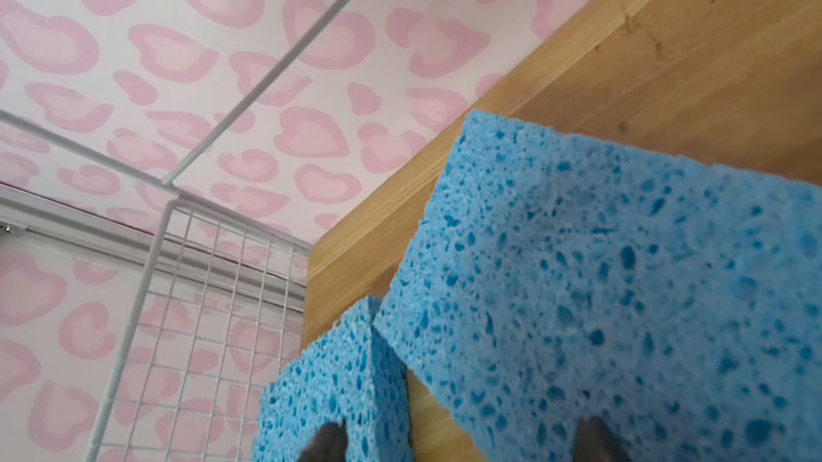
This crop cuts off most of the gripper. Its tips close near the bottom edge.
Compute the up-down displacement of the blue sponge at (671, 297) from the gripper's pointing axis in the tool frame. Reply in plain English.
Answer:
The gripper's vertical error to the blue sponge at (671, 297), expressed in its own frame, is 0.9 in up.
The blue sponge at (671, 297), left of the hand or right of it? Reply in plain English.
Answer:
Relative to my fingers, the blue sponge at (671, 297) is on my right.
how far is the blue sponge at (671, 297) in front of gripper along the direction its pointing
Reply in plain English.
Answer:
For the fingertips to be even with the blue sponge at (671, 297), the arm must advance 0.6 in.
